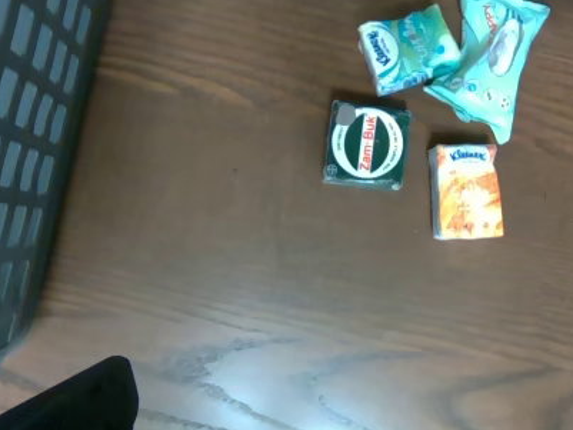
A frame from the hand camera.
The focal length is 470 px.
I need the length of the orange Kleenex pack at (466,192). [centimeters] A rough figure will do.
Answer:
About 7 cm
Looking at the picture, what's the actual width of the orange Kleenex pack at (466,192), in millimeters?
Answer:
About 53 mm
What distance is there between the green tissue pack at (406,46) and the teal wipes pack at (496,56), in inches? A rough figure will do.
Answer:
About 3 in
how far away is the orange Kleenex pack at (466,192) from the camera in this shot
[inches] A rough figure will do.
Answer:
About 14 in
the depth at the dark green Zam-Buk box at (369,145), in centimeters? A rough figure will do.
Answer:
About 36 cm
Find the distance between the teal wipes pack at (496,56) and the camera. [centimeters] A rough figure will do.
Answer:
About 36 cm
